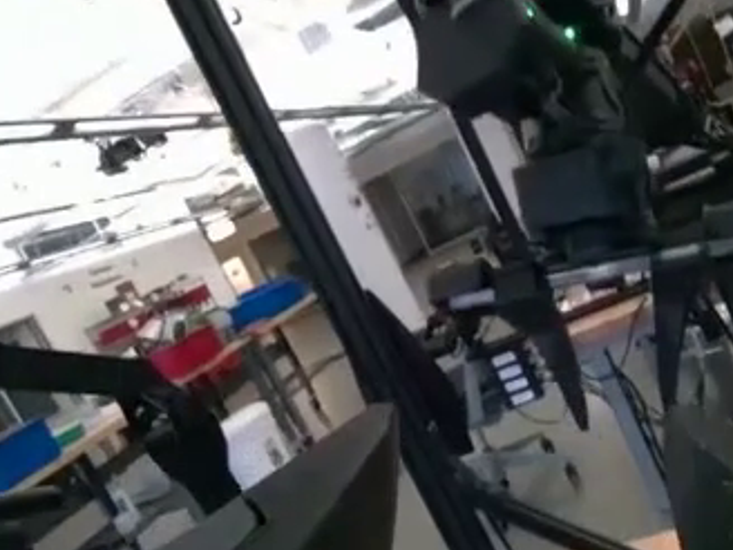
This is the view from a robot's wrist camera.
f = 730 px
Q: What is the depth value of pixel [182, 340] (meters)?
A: That's 4.508 m.
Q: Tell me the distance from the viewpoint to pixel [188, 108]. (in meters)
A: It's roughly 5.162 m from the lens.
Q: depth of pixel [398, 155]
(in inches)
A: Somewhere near 221.4 in.
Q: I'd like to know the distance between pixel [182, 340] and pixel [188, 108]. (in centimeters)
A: Somewhere around 165.0 cm.
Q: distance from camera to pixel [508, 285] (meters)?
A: Close to 0.380 m.
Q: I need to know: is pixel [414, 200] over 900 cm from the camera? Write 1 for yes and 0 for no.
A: 0
